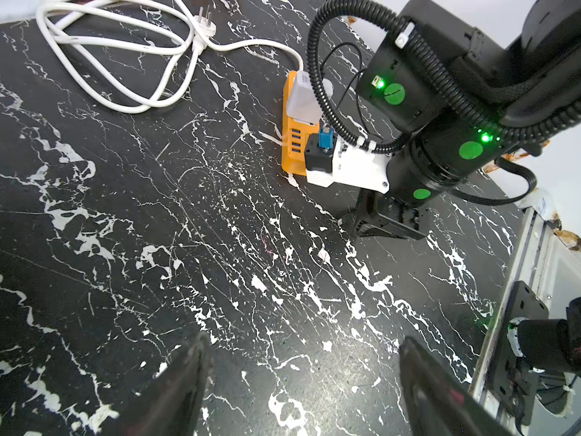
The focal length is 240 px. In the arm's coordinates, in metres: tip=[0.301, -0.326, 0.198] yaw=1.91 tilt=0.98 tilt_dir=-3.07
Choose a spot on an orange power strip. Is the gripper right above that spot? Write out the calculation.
Orange power strip: pixel (291, 158)
Going straight down, the gripper lands at: (240, 345)
Error right in the picture ≈ 0.038 m
Error up in the picture ≈ 0.207 m
Picture right, in the arm's axes = (cos(yaw), sin(yaw)) = (cos(1.91), sin(1.91)) = (-0.333, 0.943)
Picture up, in the arm's axes = (-sin(yaw), cos(yaw)) = (-0.943, -0.333)
Move = error right · picture right + error up · picture up = 0.038 · (-0.333, 0.943) + 0.207 · (-0.943, -0.333) = (-0.208, -0.033) m
Target = tip + move = (0.301, -0.326) + (-0.208, -0.033) = (0.093, -0.359) m
Distance to move = √((-0.208)² + (-0.033)²) = 0.211 m
Lined up (within 0.02 m)? 0.211 ≥ 0.02, so no
